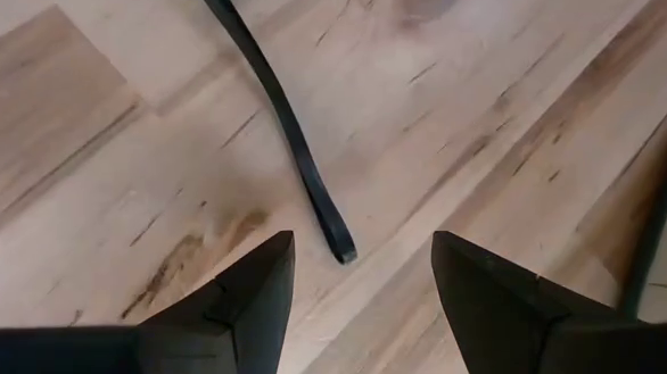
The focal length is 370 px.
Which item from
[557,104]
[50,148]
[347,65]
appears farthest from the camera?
[557,104]

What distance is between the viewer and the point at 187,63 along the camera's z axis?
113 mm

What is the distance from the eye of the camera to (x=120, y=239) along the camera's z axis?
105 mm

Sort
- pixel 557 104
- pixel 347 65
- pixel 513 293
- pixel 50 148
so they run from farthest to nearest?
pixel 557 104 > pixel 347 65 > pixel 50 148 > pixel 513 293

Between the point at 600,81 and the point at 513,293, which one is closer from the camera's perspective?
the point at 513,293

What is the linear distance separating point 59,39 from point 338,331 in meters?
0.121

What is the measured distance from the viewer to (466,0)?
142 millimetres

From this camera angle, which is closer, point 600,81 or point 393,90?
point 393,90

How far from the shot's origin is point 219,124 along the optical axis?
4.50 inches

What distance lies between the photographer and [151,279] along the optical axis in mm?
107

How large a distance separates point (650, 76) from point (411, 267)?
149mm

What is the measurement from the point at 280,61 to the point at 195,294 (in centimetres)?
8.2

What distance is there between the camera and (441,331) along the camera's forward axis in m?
0.132

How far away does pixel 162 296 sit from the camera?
0.107 m

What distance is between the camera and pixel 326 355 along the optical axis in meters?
0.120

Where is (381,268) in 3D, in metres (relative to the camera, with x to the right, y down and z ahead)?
(0.017, 0.028, 0.127)

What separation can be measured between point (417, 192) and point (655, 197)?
120mm

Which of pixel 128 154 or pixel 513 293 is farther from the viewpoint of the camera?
pixel 128 154

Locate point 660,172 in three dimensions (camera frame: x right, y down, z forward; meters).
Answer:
(0.150, -0.007, 0.167)

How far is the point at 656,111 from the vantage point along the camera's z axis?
168mm

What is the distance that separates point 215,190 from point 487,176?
99mm

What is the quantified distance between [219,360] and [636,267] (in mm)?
177

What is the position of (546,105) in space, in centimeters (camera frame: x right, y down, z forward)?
(8.8, -3.4, 15.1)
